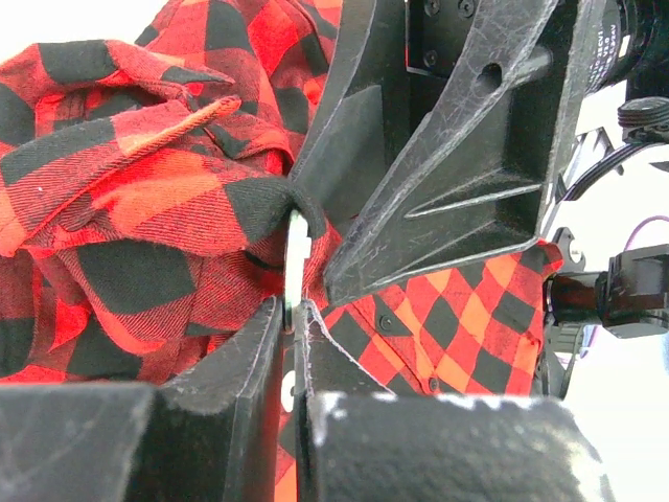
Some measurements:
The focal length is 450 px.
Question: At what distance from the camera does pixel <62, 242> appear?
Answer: Roughly 0.148 metres.

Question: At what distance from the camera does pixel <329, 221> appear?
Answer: Roughly 0.170 metres.

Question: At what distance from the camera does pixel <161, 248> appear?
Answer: Roughly 0.161 metres.

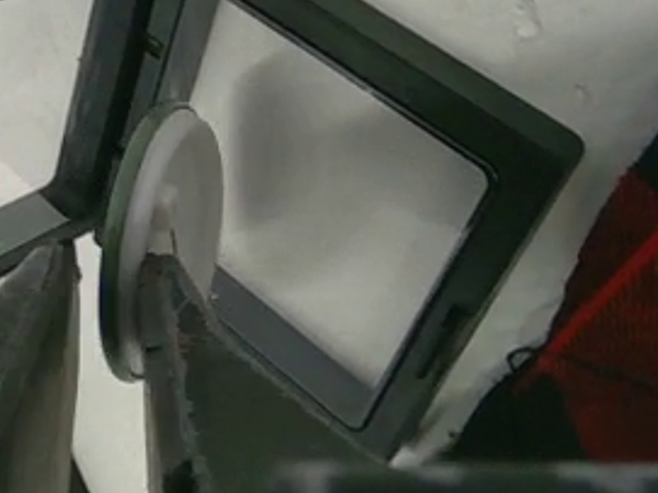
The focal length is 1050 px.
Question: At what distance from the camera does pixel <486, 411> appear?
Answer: Roughly 0.161 metres.

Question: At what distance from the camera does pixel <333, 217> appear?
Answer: Roughly 0.174 metres.

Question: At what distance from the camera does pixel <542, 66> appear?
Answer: Roughly 0.146 metres.

